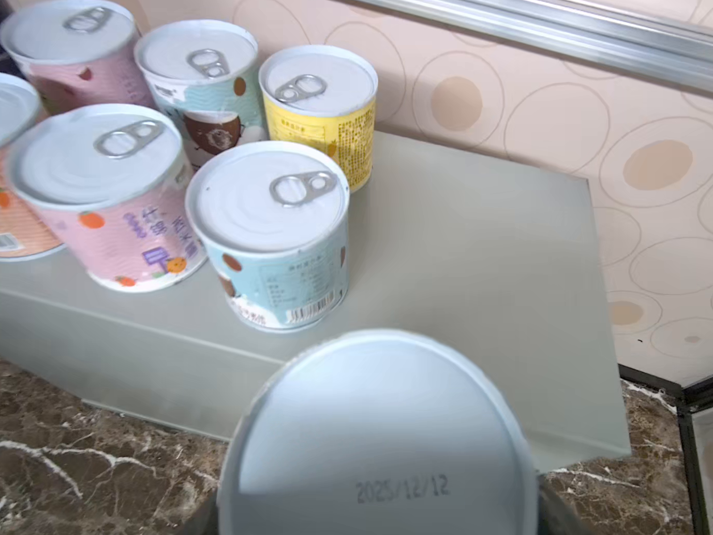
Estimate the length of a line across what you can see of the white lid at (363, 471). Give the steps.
Real span ≈ 7.0 cm
Endpoints: (222, 471), (533, 471)
Span in pixels = 533 - 222 = 311 px
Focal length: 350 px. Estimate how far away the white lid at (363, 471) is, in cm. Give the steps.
Distance from the camera = focal length · real span / span in pixels = 350 · 7.0 / 311 = 7.9 cm
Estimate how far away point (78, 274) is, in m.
0.201
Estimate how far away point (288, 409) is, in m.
0.083
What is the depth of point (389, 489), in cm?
7.7
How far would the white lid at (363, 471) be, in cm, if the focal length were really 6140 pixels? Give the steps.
Distance from the camera = focal length · real span / span in pixels = 6140 · 7.0 / 311 = 138.2 cm
